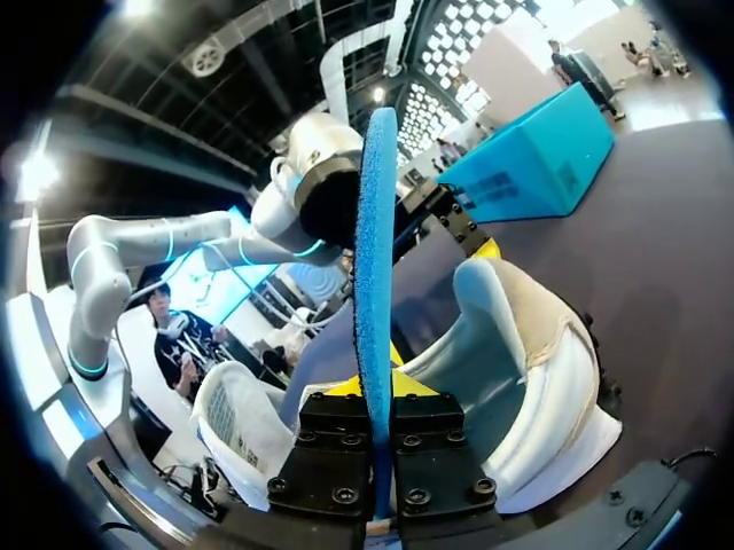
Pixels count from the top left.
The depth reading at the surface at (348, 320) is 26.3 inches.
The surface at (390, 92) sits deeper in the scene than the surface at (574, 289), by 220.1 inches.
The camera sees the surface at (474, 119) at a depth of 209.0 inches.
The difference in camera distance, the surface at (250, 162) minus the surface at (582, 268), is 206.6 inches.
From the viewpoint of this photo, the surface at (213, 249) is 19.7 inches away.
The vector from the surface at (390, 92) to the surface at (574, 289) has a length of 318.6 inches.
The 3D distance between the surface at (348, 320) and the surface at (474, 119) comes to 278.9 inches.
